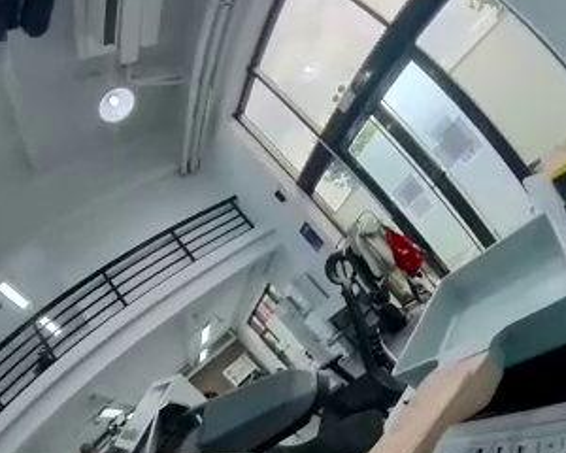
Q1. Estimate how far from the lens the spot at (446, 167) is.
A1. Roughly 2850 mm.

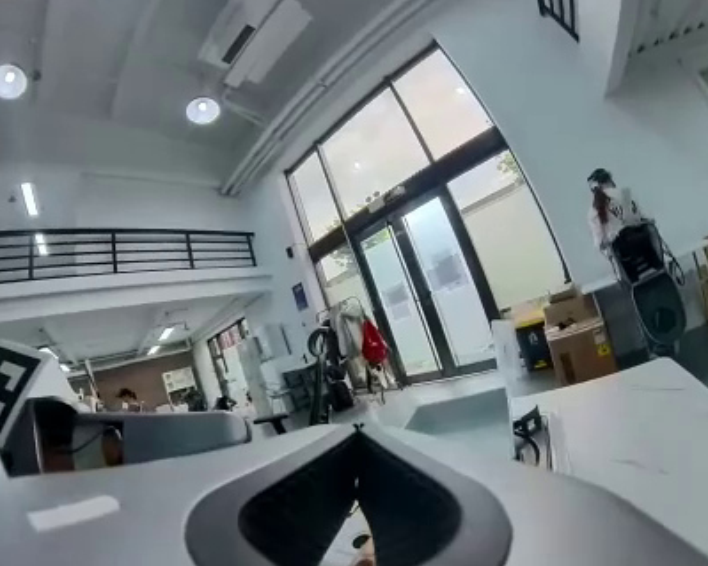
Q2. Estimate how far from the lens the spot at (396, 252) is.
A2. Roughly 3608 mm.

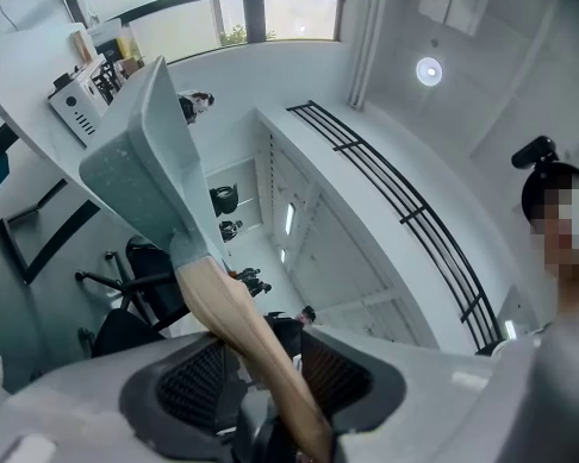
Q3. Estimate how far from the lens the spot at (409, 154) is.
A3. Roughly 2991 mm.

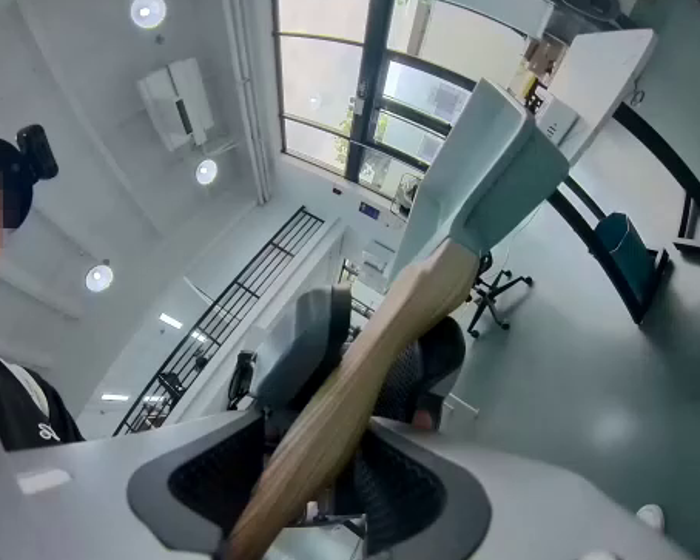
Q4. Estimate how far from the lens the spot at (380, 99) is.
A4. Roughly 3222 mm.

